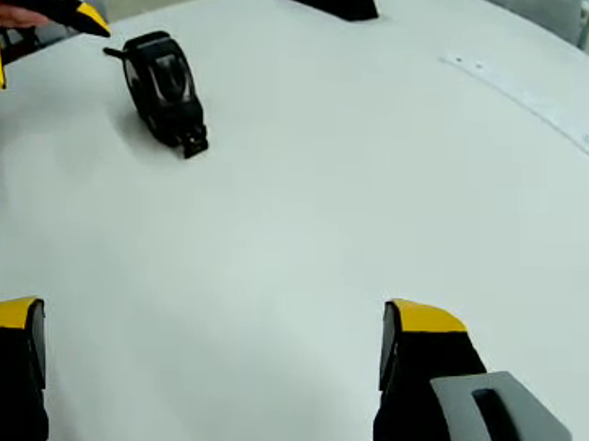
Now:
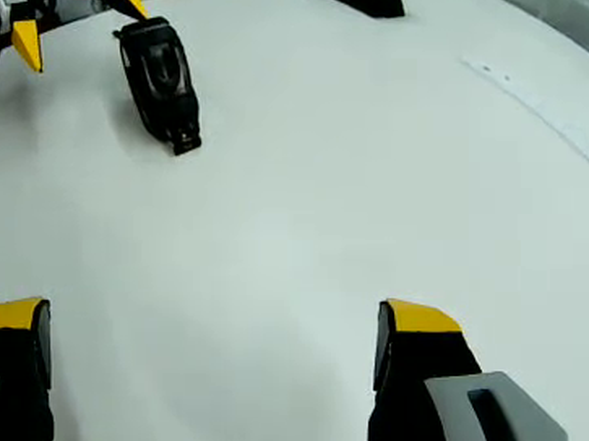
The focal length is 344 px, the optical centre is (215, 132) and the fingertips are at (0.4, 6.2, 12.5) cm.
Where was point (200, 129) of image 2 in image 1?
[206, 132]
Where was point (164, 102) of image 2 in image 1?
[171, 109]
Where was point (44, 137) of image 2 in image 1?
[52, 150]
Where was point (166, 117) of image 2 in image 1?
[174, 123]
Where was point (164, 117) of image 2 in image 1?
[172, 123]
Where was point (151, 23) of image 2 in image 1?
[153, 37]
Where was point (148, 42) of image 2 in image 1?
[154, 55]
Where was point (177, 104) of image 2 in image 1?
[184, 110]
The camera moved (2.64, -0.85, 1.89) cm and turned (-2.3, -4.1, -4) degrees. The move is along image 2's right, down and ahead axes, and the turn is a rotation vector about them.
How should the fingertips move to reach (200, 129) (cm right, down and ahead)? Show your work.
Match in image 1: (206, 132)
Lens distortion: small
Corrected for the turn = (206, 132) rotated by (2.3, 4.1, 4) degrees = (231, 118)
Shift in x = 231 - 200 = 31 px
Pixels from centre = 231 - 215 = 16 px
Depth = (focal length × move right - pixels from centre × move ahead) / shift = (344 × 2.64 - 16 × 1.89) / 31 = (908.16 - 30.24) / 31 = 877.92 / 31 = 28.3 cm
Right of the camera = (x - centre x) × depth / focal length = (200 - 215) × 28.3 / 344 = -1.2 cm
Down from the camera = (y - centre y) × depth / focal length = (129 - 132) × 28.3 / 344 = -0.2 cm
Offset = (right, down, depth) - fingertips = (-1.2, -0.2, 28.3) - (0.4, 6.2, 12.5) = (-1.6, -6.4, 15.8) cm
If I closed now, would that point be between the fingertips? no
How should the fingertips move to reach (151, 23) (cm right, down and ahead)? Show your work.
Match in image 1: (153, 37)
Lens distortion: small
Corrected for the turn = (153, 37) rotated by (2.3, 4.1, 4) degrees = (185, 20)
Shift in x = 185 - 151 = 34 px
Pixels from centre = 185 - 215 = -30 px
Depth = (focal length × move right - pixels from centre × move ahead) / shift = (344 × 2.64 - (-30) × 1.89) / 34 = (908.16 - (-56.7)) / 34 = 964.86 / 34 = 28.4 cm
Right of the camera ≈ -5.5 cm
Down from the camera ≈ -9.4 cm
Offset = (right, down, depth) - fingertips = (-5.5, -9.4, 28.4) - (0.4, 6.2, 12.5) = (-5.9, -15.6, 15.9) cm
If I closed now, would that point be between the fingertips? no
